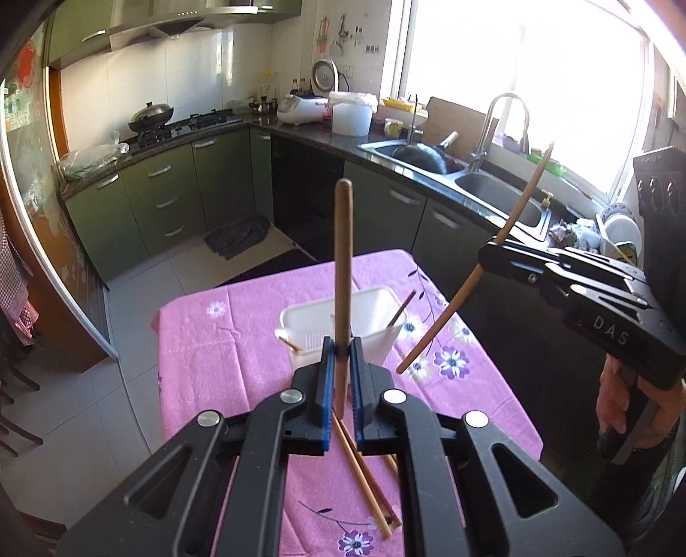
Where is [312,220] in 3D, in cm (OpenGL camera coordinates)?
(-15.4, 33.6, -142.9)

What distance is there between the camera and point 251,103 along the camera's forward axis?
1549 mm

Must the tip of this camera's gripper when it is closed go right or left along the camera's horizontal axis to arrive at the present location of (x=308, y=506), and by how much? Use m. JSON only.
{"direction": "left", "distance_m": 0.042}

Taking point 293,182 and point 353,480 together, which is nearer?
point 353,480

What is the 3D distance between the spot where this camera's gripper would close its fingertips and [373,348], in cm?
20.2

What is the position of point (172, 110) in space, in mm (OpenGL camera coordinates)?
(-1074, 1093, -1169)

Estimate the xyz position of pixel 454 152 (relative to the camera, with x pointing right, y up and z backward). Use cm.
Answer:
(55.2, 62.1, -108.3)

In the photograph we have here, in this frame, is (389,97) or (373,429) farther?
(389,97)

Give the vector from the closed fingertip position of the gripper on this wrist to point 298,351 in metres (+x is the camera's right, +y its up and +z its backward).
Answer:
(-0.043, -0.039, -0.135)

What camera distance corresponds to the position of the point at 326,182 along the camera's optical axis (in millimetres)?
1183

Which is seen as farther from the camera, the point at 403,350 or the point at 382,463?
the point at 403,350

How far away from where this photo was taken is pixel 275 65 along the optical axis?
62.11 inches

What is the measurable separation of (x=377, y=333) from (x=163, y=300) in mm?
1532

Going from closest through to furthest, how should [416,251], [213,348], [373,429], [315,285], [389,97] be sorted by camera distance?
[373,429], [213,348], [315,285], [416,251], [389,97]

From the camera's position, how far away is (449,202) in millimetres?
761

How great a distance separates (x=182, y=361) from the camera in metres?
0.394

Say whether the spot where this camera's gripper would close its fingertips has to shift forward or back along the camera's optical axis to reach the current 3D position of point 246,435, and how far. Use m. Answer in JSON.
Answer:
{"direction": "back", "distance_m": 0.070}

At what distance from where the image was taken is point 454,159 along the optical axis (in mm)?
1062

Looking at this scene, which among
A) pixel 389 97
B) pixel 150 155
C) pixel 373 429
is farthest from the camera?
pixel 389 97

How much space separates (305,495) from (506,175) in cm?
137.5

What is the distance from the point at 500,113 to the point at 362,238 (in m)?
0.979

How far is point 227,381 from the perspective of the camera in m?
0.384

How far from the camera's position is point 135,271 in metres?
1.441

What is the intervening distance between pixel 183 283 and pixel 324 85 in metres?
1.521

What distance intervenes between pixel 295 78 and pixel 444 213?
1641 millimetres

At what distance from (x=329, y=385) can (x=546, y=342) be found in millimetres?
929

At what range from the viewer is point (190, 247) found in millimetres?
1691
